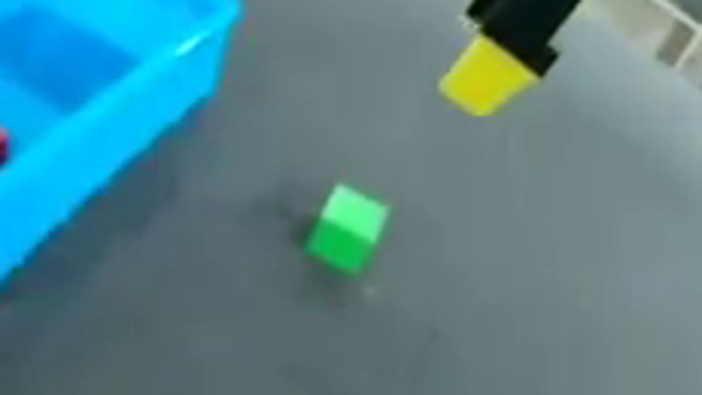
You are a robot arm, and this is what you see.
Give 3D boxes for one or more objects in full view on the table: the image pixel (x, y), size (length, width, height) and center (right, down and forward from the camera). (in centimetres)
green cube: [351, 223], [3.2, 3.0, 2.9], [-0.3, 2.0, 34.6] cm

